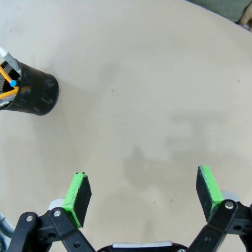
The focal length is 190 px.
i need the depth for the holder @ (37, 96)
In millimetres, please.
284 mm
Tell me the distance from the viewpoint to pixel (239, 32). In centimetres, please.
24.9 cm
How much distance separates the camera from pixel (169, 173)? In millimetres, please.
272 mm
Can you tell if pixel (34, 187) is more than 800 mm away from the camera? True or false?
false
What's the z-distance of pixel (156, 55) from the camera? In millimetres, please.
285 mm
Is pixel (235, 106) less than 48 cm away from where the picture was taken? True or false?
true
